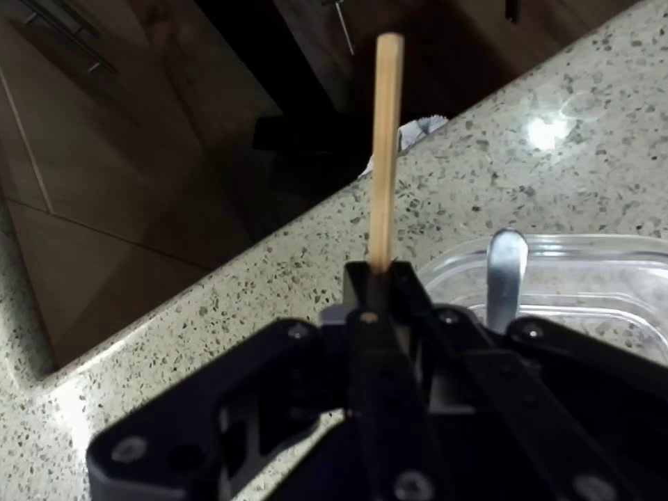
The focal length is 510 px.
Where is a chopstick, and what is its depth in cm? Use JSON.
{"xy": [385, 152], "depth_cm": 15.2}
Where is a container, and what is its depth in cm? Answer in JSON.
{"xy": [607, 244], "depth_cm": 23.6}
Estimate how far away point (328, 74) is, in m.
1.258
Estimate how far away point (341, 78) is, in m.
1.248
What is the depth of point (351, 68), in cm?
124.8
